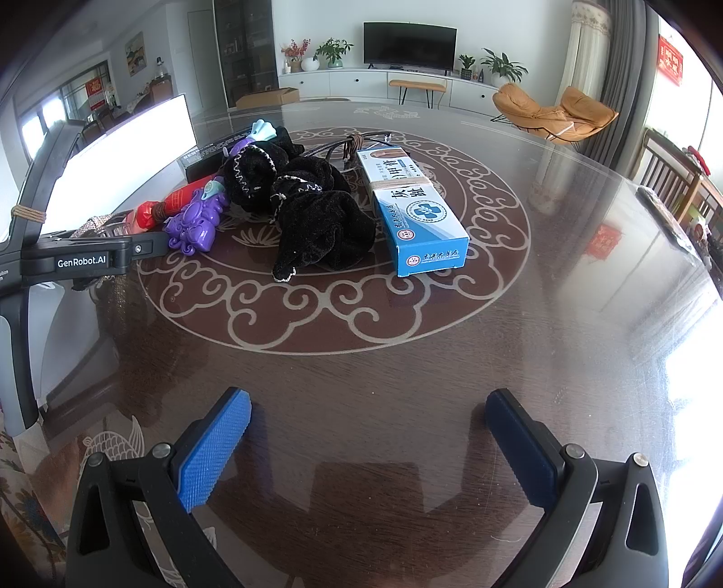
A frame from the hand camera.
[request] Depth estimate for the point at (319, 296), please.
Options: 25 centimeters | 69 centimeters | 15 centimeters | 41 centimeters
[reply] 15 centimeters
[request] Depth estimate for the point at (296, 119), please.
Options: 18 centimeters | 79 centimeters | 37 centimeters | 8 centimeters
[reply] 37 centimeters
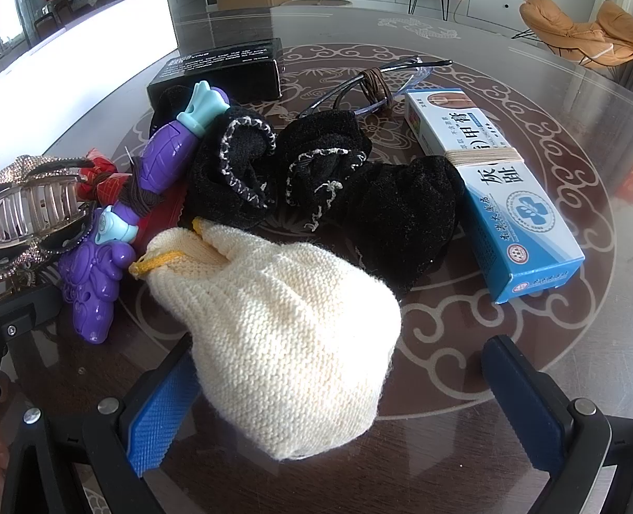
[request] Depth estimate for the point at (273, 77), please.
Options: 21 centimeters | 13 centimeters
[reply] 21 centimeters
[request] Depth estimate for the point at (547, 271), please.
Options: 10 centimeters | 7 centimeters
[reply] 10 centimeters
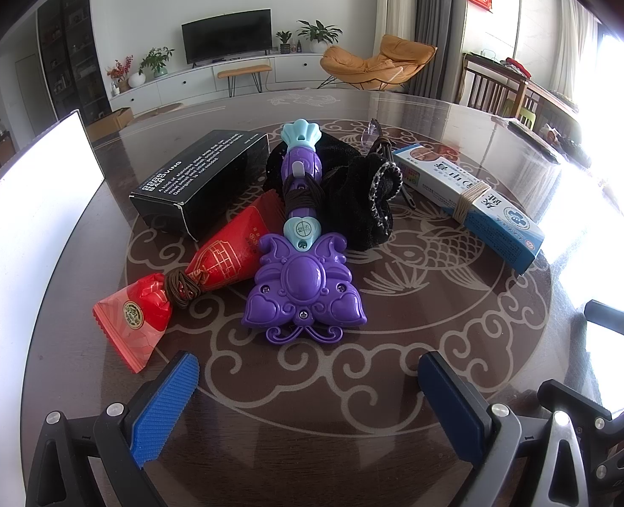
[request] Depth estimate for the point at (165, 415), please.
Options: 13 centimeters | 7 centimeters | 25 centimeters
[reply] 7 centimeters
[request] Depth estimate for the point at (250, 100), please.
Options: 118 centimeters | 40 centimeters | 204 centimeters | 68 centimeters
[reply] 40 centimeters
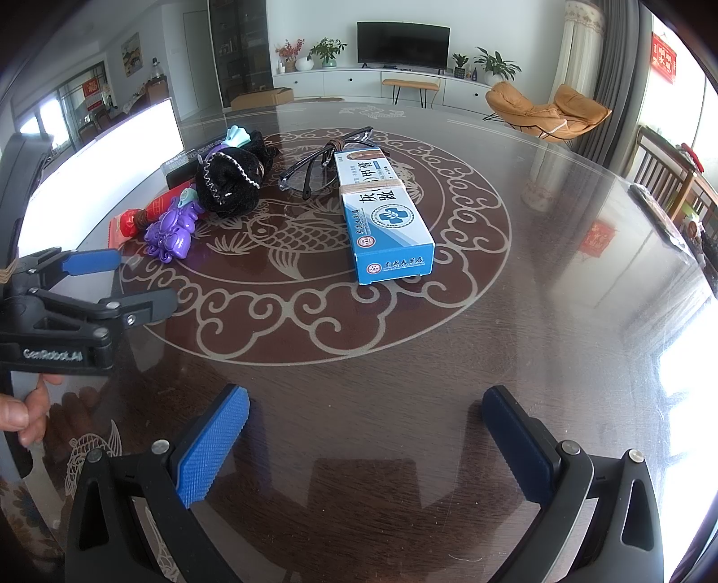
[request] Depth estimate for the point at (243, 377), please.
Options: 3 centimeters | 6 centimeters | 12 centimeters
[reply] 12 centimeters
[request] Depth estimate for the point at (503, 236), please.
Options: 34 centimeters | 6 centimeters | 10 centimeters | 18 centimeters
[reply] 18 centimeters
